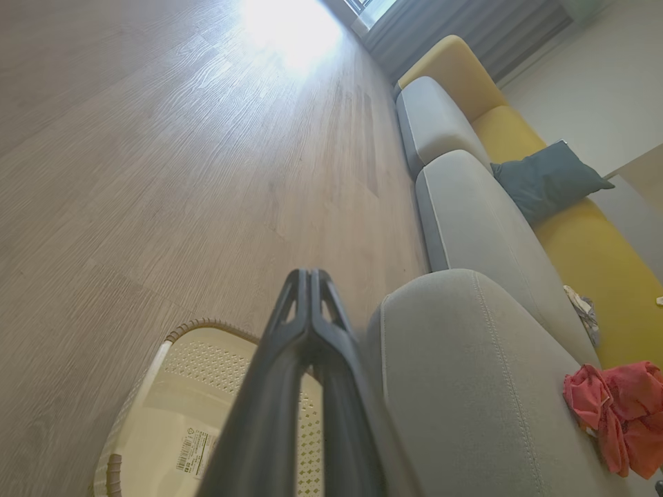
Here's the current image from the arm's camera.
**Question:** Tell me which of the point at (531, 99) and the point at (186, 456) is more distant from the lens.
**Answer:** It would be the point at (531, 99).

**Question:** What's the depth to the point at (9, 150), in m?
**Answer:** Approximately 0.486 m.

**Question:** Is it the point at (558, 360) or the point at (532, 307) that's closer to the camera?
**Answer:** Closer: the point at (558, 360)

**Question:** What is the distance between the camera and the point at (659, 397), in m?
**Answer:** The point at (659, 397) sits about 0.517 m away.

